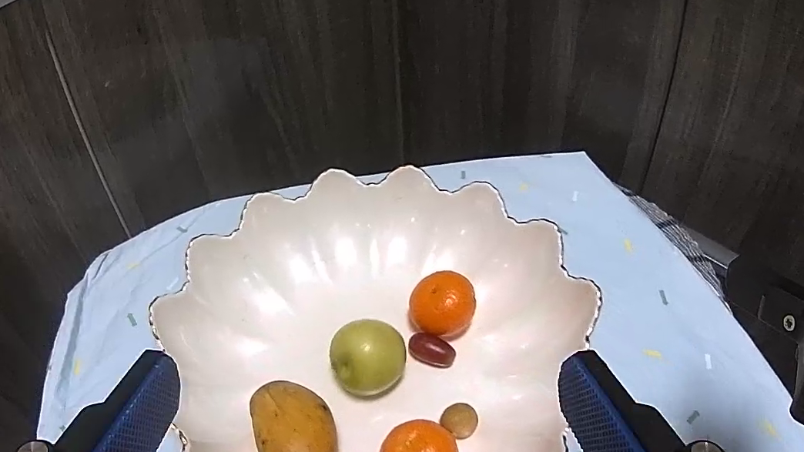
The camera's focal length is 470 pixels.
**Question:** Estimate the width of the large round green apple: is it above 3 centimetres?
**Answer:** yes

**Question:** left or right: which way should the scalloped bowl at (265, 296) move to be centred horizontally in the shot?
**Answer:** right

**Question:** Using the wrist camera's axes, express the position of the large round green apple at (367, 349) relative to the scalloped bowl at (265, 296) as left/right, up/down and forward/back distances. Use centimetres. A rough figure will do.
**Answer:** right by 8 centimetres, down by 2 centimetres and back by 7 centimetres

